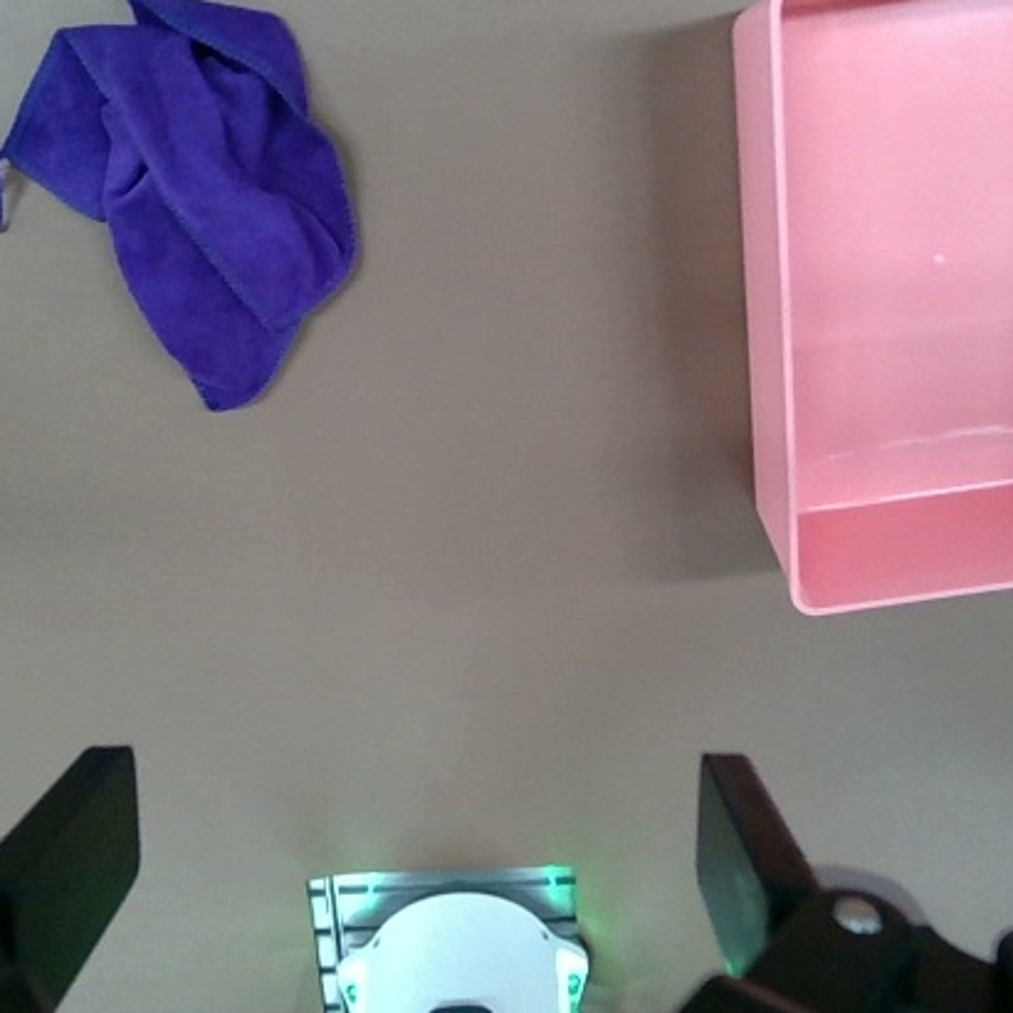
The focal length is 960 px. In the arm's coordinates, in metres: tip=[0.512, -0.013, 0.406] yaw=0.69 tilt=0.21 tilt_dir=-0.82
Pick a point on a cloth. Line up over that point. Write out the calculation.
Cloth: at (169, 124)
Spot straight below the gripper: (453, 299)
Error right in the image ≈ -0.145 m
Error up in the image ≈ 0.099 m
Image right, in the arm's axes = (cos(yaw), sin(yaw)) = (cos(0.69), sin(0.69)) = (0.771, 0.637)
Image up, in the arm's axes = (-sin(yaw), cos(yaw)) = (-0.637, 0.771)
Move = error right × image right + error up × image up = -0.145 × (0.771, 0.637) + 0.099 × (-0.637, 0.771) = (-0.175, -0.016) m
New position = tip + move = (0.512, -0.013) + (-0.175, -0.016) = (0.337, -0.029) m
Length of the move = √((-0.175)² + (-0.016)²) = 0.176 m
Lined up to begin with (within 0.02 m)? 0.176 ≥ 0.02, so no
